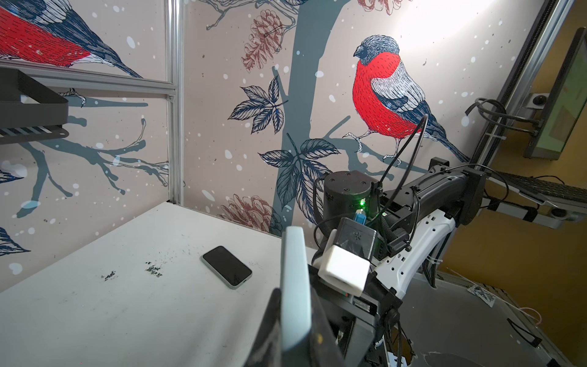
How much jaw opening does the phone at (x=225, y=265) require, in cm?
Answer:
Measured across, the phone at (x=225, y=265) comes to 6.9 cm.
